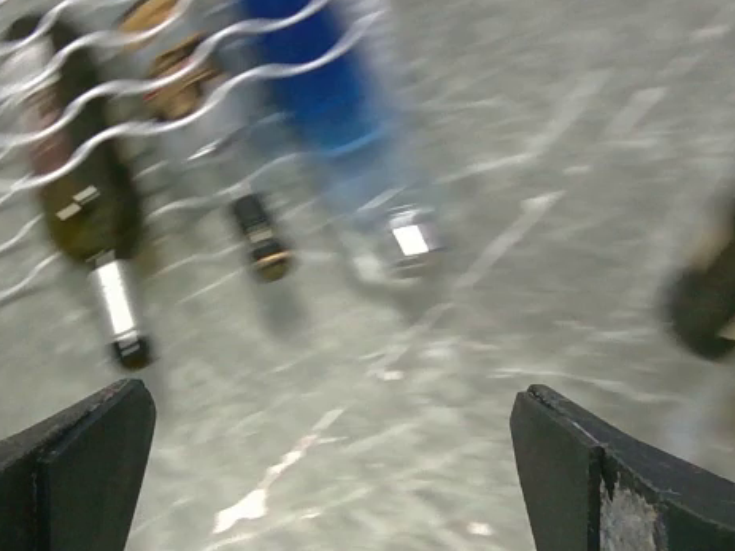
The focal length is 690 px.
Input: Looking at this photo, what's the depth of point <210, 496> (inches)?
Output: ~17.5 inches.
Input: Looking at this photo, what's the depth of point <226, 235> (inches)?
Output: ~20.5 inches.
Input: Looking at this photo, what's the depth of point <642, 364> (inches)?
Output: ~17.4 inches.
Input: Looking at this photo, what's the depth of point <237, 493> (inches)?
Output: ~17.4 inches.
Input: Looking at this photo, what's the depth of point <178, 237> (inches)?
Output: ~20.6 inches.
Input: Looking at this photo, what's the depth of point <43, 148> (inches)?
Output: ~18.7 inches.
